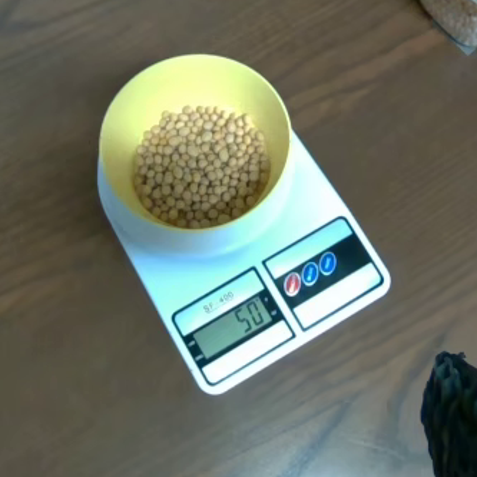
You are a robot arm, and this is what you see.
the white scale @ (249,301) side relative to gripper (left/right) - Right.
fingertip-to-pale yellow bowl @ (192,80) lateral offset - Left 1.0 cm.
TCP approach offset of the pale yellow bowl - 25.9 cm.
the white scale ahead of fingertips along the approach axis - 19.6 cm.
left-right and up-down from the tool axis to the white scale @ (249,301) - Right 3.0 cm, then down 11.7 cm.
